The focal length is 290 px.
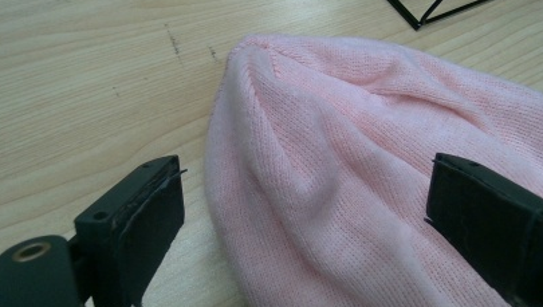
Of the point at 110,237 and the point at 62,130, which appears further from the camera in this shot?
the point at 62,130

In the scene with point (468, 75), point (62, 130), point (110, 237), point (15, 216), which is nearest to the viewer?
point (110, 237)

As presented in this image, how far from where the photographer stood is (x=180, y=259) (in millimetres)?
137

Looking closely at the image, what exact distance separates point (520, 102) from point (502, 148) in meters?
0.041

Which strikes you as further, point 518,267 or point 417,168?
point 417,168

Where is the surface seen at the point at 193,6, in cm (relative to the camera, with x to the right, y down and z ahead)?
(-5.5, -10.5, 20.7)

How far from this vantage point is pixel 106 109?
0.170 meters

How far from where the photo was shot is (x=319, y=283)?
0.427 feet

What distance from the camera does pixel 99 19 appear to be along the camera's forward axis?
19.9 cm

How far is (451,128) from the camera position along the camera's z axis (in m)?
0.166

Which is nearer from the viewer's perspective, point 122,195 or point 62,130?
point 122,195

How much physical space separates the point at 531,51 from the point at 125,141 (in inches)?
10.66

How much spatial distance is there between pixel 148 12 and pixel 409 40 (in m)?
0.183

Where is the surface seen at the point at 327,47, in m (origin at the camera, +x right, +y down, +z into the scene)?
(0.032, -0.061, 0.166)

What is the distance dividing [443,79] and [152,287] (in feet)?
0.659

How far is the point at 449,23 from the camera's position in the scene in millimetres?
207

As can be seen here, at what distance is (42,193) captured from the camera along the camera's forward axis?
0.486ft

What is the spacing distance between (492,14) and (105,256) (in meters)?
0.280

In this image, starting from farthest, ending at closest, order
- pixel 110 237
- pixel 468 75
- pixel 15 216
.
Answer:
1. pixel 468 75
2. pixel 15 216
3. pixel 110 237

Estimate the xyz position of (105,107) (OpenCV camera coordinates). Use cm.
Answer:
(-9.7, -2.7, 17.0)

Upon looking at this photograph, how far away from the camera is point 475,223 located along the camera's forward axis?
7.7 cm

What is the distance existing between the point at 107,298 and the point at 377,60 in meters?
0.166

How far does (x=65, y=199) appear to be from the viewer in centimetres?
14.7
